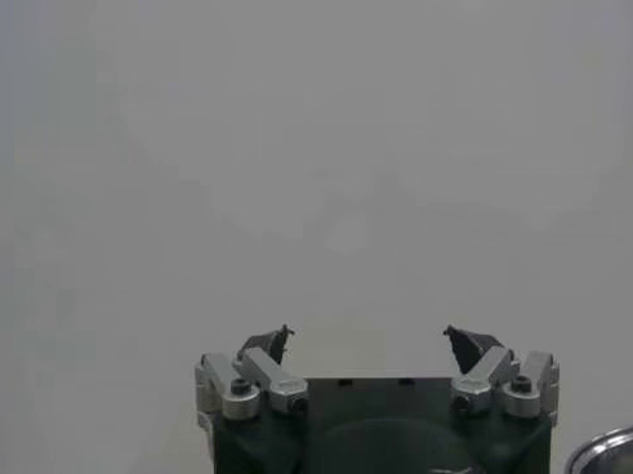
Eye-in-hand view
Q1. What's the camera's distance to point column 600, row 455? Use a full sentence.
A1. Point column 600, row 455 has a depth from the camera of 35.4 centimeters.

Q2. Estimate depth: point column 344, row 361. Use a full sentence.
A2. Point column 344, row 361 is at a depth of 58.0 centimeters.

Q3. Judging from the image, how far is point column 316, row 151 from point column 141, row 289? Use a full sentence.
A3. The distance separating point column 316, row 151 and point column 141, row 289 is roughly 30.5 centimeters.

Q4. Judging from the image, how far is point column 344, row 361 from point column 362, row 72? Reply in plain English.
A4. Straight-line distance, point column 344, row 361 to point column 362, row 72: 39.0 centimeters.

Q5. Length of the straight line joining point column 36, row 345 and point column 322, row 278? Use a full sentence.
A5. In the real scene, point column 36, row 345 and point column 322, row 278 are separated by 41.1 centimeters, point to point.

